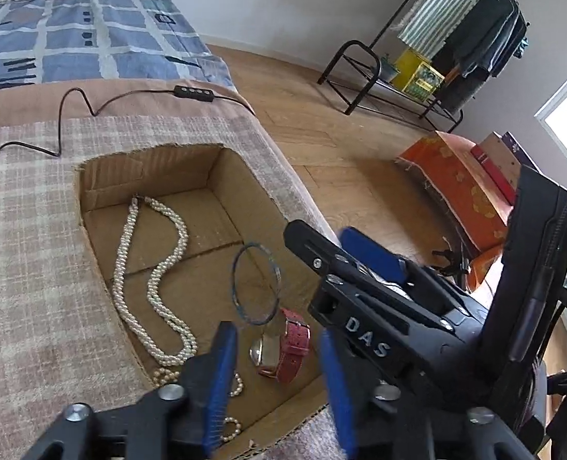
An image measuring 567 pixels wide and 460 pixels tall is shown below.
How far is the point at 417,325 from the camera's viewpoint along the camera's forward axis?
0.119 metres

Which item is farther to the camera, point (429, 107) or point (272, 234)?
point (429, 107)

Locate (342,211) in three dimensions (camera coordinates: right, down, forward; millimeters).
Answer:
(199, -64, 1075)

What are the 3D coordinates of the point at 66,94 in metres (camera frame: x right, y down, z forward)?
(-0.298, -0.195, 0.340)

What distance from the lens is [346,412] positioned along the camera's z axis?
0.074 m

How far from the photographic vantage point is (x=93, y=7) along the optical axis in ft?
1.944

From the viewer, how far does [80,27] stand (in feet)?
1.670

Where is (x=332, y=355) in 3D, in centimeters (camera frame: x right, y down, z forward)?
(1.6, 4.0, 9.7)

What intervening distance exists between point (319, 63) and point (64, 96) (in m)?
1.954

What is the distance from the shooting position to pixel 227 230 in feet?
1.094

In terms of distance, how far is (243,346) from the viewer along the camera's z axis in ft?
0.864

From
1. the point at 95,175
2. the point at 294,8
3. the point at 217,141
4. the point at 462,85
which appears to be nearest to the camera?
the point at 95,175

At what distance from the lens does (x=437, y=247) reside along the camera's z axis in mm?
1301

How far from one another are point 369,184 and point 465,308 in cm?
118.3

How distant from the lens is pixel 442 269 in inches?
44.59

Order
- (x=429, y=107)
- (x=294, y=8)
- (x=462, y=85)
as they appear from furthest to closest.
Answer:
(x=429, y=107), (x=462, y=85), (x=294, y=8)

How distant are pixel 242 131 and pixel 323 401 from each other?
387mm

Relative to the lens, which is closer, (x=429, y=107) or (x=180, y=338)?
(x=180, y=338)

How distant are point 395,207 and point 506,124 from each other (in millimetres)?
2168

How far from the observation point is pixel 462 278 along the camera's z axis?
3.700 feet

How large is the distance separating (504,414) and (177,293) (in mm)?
254

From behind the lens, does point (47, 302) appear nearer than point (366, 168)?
Yes

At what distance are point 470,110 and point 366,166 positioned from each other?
205.5 centimetres
